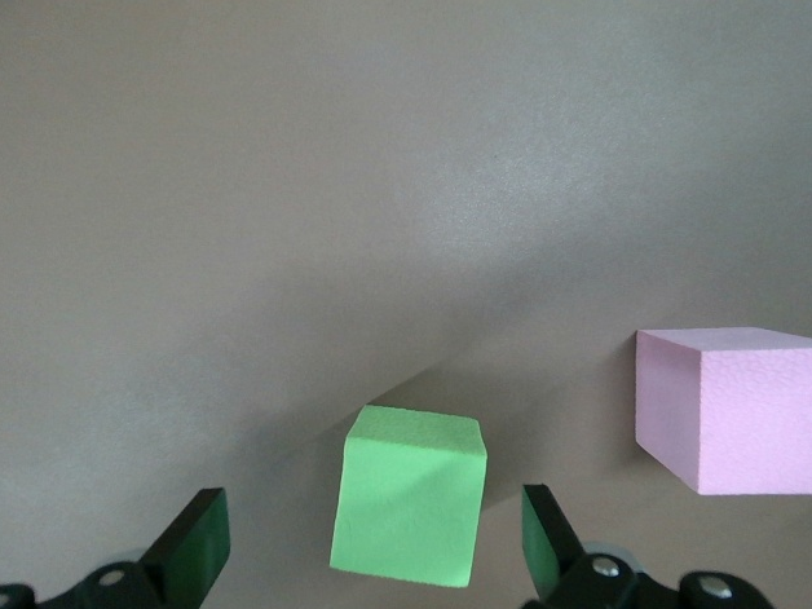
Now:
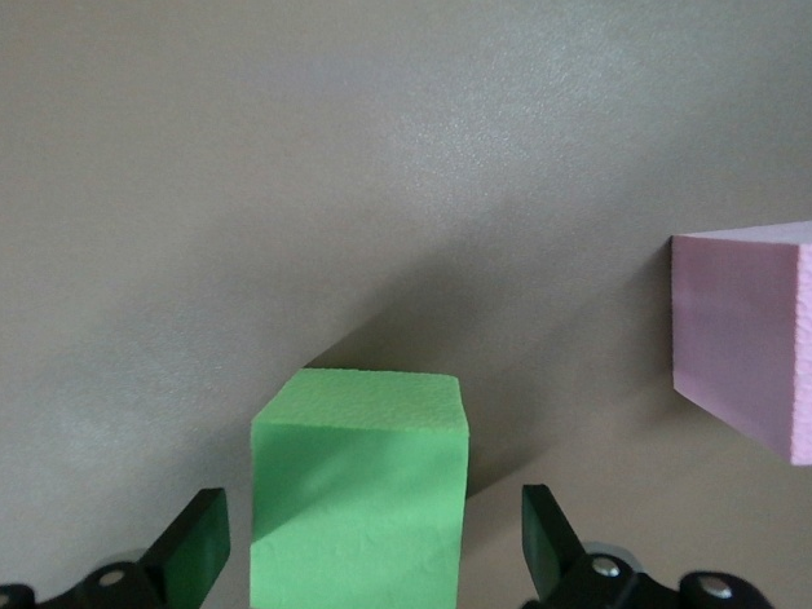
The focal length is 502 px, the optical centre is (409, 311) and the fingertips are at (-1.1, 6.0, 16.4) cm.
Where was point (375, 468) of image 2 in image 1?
[422, 476]
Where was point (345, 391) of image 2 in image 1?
[401, 423]
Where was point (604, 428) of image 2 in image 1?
[585, 466]
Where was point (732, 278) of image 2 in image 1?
[668, 366]
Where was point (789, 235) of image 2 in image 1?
[705, 341]
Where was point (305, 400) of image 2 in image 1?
[376, 427]
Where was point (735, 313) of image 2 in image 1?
[670, 390]
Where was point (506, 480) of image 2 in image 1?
[509, 499]
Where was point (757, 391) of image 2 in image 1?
[681, 444]
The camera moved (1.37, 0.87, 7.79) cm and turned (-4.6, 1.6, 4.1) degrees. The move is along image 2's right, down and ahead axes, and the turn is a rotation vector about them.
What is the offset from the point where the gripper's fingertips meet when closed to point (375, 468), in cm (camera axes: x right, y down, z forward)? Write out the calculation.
In image 1: (422, 476)
Lens distortion: small
Corrected for the turn = (422, 476) rotated by (4.6, -1.6, -4.1) degrees = (418, 432)
Disparity in x = 418 − 375 = 43 px
Pixels from centre = 418 − 409 = 9 px
Depth = (focal length × move right − pixels from centre × move ahead) / disparity = (502 × 1.37 − 9 × 7.79) / 43 = (687.74 − 70.11) / 43 = 617.63 / 43 = 14.4 cm
Right of the camera = (x − centre x) × depth / focal length = (375 − 409) × 14.4 / 502 = -1.0 cm
Down from the camera = (y − centre y) × depth / focal length = (468 − 311) × 14.4 / 502 = 4.5 cm
Offset = (right, down, depth) − fingertips = (-1.0, 4.5, 14.4) − (-1.1, 6.0, 16.4) = (0.1, -1.5, -2.0) cm
Between the fingers? maybe
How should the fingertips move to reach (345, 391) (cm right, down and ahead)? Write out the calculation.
In image 1: (401, 423)
Lens distortion: small
Corrected for the turn = (401, 423) rotated by (4.6, -1.6, -4.1) degrees = (394, 382)
Disparity in x = 394 − 345 = 49 px
Pixels from centre = 394 − 409 = -15 px
Depth = (focal length × move right − pixels from centre × move ahead) / disparity = (502 × 1.37 − (-15) × 7.79) / 49 = (687.74 − (-116.85)) / 49 = 804.59 / 49 = 16.4 cm
Right of the camera = (x − centre x) × depth / focal length = (345 − 409) × 16.4 / 502 = -2.1 cm
Down from the camera = (y − centre y) × depth / focal length = (391 − 311) × 16.4 / 502 = 2.6 cm
Offset = (right, down, depth) − fingertips = (-2.1, 2.6, 16.4) − (-1.1, 6.0, 16.4) = (-1.0, -3.4, 0.0) cm
Between the fingers? no
